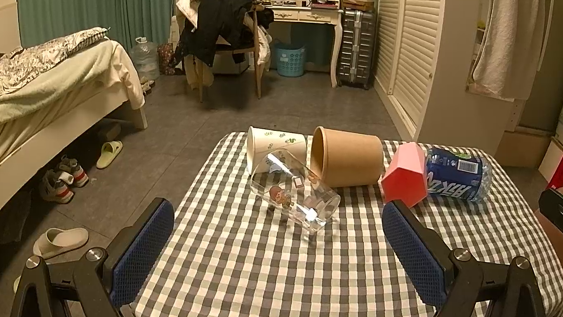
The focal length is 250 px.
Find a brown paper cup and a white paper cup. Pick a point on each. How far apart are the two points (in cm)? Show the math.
Brown paper cup: pixel (345, 159), depth ≈ 32.3 cm
White paper cup: pixel (260, 141), depth ≈ 36.1 cm
Difference across the image ≈ 11.5 cm
Depth difference = 36.1 - 32.3 = 3.8 cm
Distance = √(difference across the image² + depth difference²) = √(11.5² + 3.8²) = 12.1 cm
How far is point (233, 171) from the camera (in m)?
0.40
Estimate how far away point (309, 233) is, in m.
0.29
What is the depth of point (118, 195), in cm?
99.6
